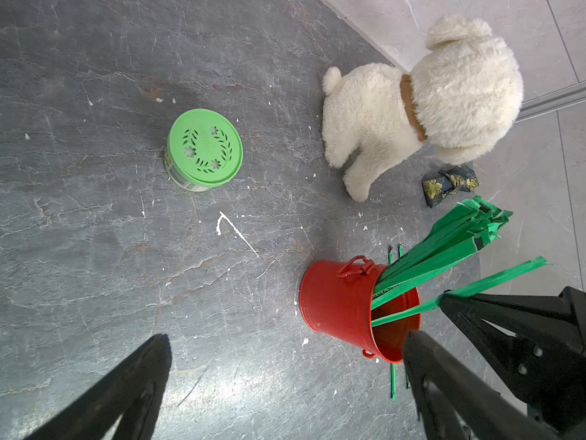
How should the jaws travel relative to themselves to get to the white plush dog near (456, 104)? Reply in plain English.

The displacement from the fingertips to the white plush dog in the end-effector frame is 18.6 centimetres right, 6.3 centimetres up and 23.0 centimetres forward.

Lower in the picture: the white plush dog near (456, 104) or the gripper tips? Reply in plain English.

In the picture, the gripper tips appear lower than the white plush dog near (456, 104).

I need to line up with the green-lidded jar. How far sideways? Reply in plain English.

Relative to the jaws, the side-to-side position of the green-lidded jar is 7.6 centimetres left.

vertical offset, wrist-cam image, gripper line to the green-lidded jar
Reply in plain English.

Aligning the fingers with the green-lidded jar, as seen in the wrist camera, takes a vertical move of 3.6 centimetres up.

